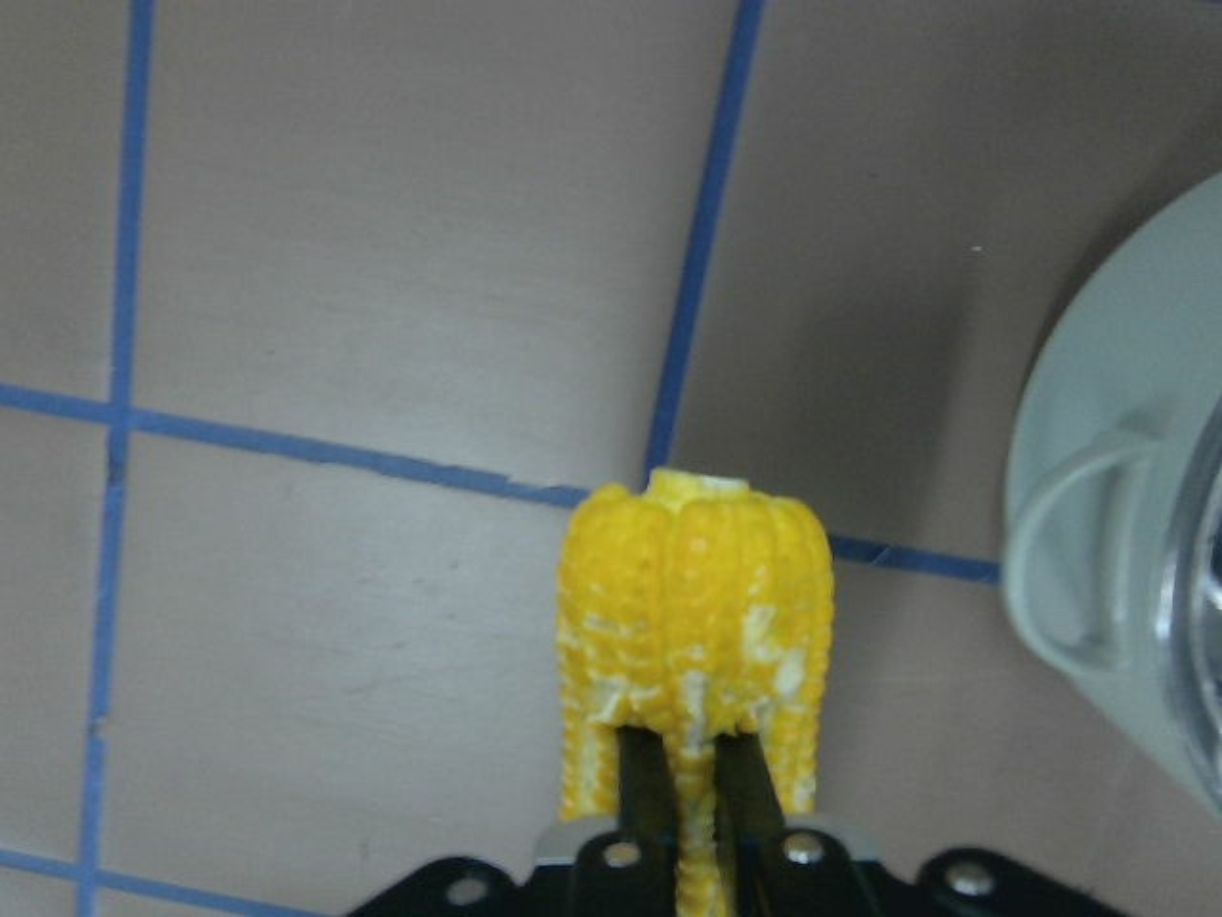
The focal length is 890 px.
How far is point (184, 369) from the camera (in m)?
0.38
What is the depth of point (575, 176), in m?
0.36
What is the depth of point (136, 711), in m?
0.42
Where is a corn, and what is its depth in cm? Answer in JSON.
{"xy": [694, 621], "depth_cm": 14.3}
